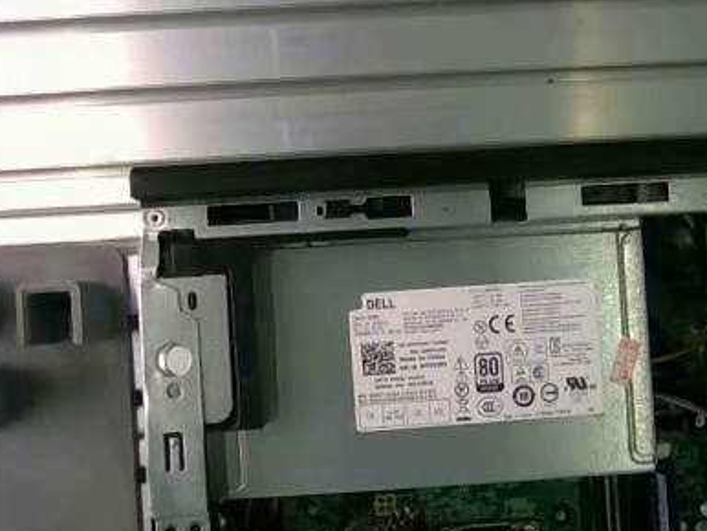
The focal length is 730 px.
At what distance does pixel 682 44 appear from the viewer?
394 mm

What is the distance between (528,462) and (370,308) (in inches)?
2.68

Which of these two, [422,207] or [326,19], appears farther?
[326,19]

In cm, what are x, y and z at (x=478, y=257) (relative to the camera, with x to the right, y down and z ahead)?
(3.9, -0.2, 22.5)

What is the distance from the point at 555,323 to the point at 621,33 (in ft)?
0.768

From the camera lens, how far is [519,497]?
0.364 m

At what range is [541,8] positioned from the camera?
1.285 ft

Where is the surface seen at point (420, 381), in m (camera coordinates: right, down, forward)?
(0.020, 0.036, 0.223)

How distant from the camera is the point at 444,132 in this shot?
1.269 feet

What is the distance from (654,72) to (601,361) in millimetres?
230

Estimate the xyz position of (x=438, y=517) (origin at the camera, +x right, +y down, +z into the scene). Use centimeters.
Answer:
(4.2, 12.5, 36.0)

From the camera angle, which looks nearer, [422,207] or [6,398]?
[422,207]

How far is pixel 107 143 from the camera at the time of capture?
1.244 feet

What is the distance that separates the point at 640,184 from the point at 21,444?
1.041ft

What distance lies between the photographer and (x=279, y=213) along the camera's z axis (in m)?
0.215

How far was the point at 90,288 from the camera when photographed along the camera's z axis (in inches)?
13.61

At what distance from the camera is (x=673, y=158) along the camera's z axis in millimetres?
219

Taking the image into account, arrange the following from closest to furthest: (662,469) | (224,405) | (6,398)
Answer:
(224,405) < (662,469) < (6,398)

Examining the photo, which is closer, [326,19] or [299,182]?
[299,182]

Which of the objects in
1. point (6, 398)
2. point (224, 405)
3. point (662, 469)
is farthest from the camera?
point (6, 398)

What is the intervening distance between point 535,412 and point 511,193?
0.068 m

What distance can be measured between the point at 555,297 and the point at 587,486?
181mm

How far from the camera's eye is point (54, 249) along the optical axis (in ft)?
1.225
